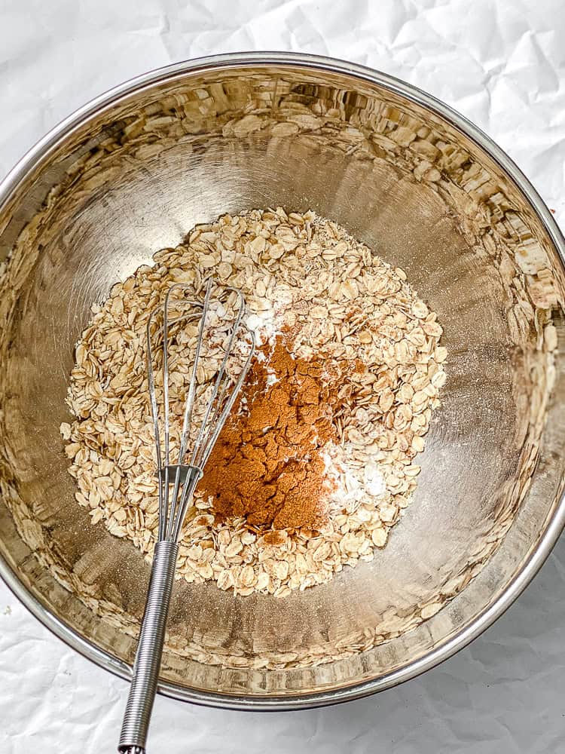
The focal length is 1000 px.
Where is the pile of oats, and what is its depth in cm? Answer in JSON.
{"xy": [320, 323], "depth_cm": 46.4}
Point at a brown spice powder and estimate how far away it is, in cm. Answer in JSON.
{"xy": [276, 444], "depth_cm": 45.3}
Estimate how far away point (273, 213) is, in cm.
46.6
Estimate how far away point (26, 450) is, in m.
0.430
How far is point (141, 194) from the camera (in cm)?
44.3
